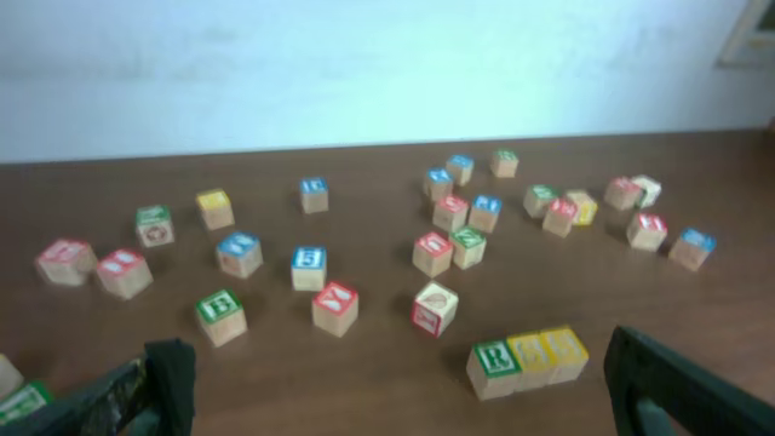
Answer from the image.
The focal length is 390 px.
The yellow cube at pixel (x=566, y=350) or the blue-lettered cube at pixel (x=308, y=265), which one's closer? The closer one is the yellow cube.
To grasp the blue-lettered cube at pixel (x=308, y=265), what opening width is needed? Somewhere near 1.2 inches.
